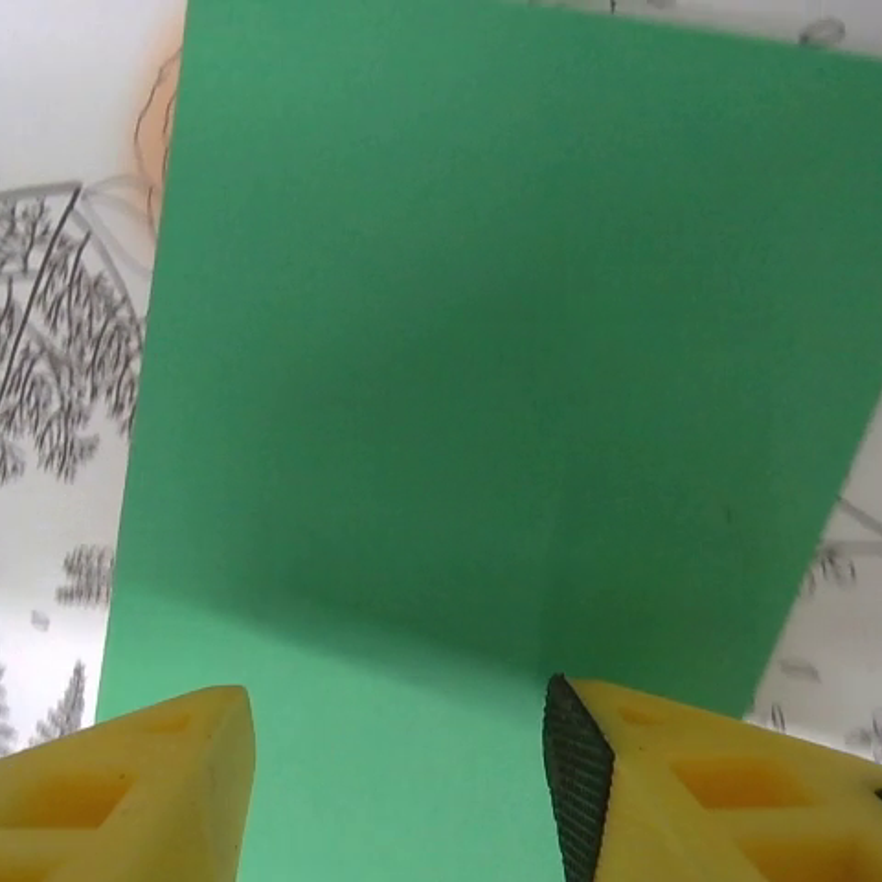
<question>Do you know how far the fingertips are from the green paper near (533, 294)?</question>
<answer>Approximately 57 millimeters</answer>
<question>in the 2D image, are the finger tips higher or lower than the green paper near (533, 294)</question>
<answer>Lower</answer>
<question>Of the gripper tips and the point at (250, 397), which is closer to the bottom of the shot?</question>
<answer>The gripper tips</answer>
